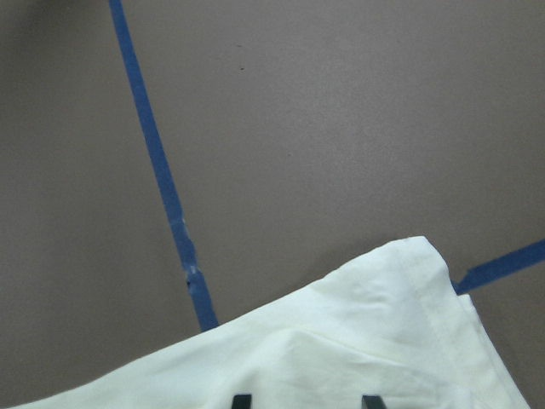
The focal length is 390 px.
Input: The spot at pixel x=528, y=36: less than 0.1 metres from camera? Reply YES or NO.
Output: NO
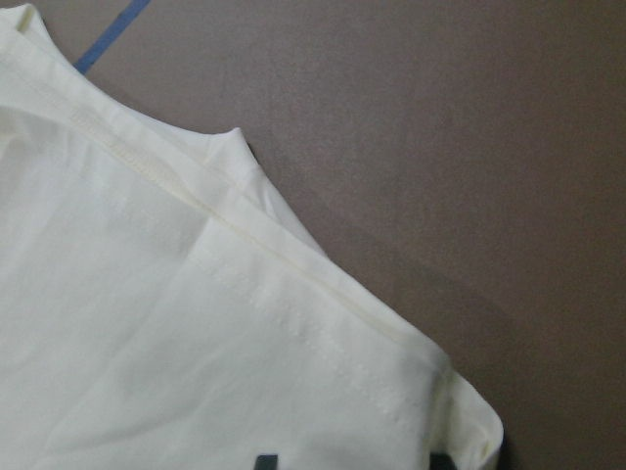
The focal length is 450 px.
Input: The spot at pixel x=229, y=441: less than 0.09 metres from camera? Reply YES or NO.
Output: NO
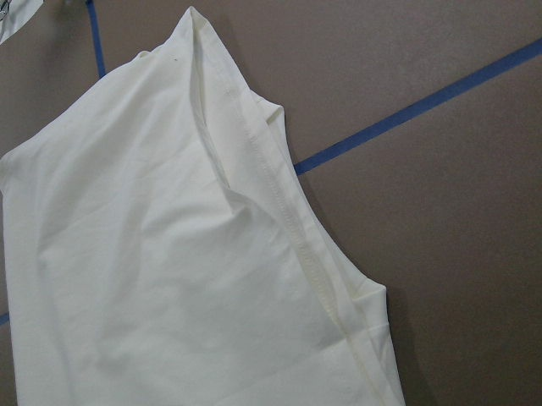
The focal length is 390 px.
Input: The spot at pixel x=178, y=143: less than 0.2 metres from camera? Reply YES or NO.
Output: NO
